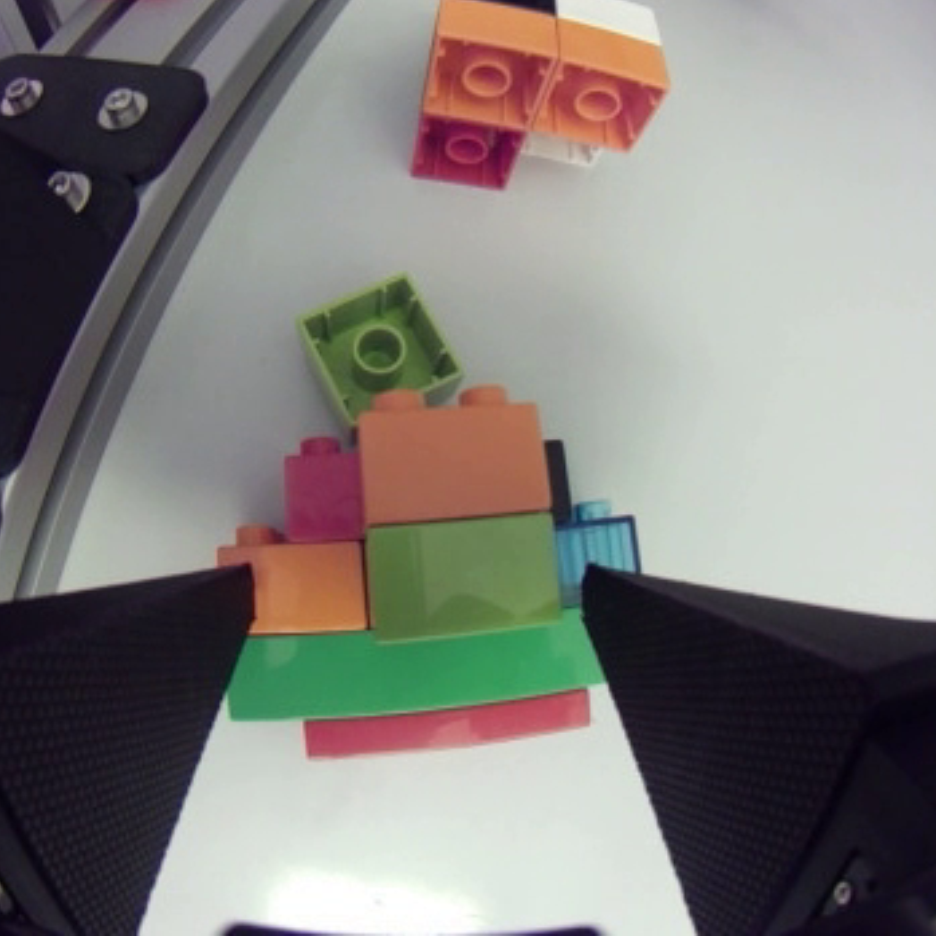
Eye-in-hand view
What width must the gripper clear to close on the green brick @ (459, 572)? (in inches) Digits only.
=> 0.7
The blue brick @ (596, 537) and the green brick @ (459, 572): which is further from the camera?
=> blue brick
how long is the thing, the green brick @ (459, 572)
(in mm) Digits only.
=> 32
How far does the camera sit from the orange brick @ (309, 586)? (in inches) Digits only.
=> 4.7
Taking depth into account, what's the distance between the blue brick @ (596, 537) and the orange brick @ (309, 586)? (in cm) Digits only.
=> 6.6
